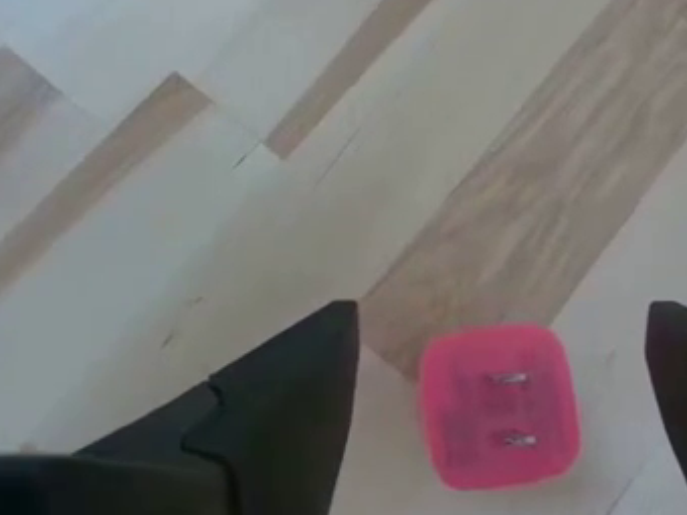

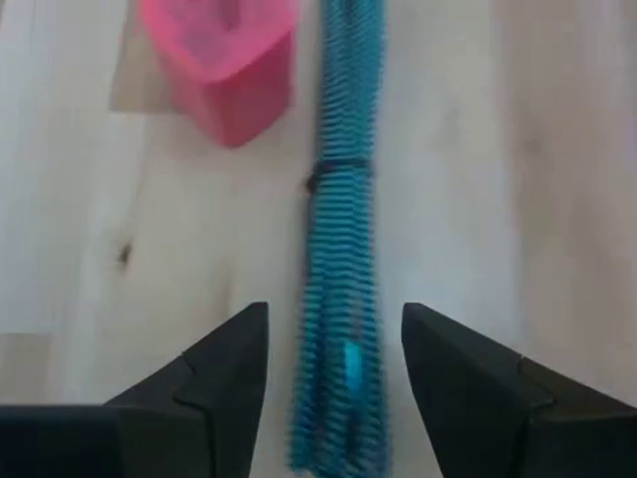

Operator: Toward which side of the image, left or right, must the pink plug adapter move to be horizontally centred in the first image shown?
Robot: left
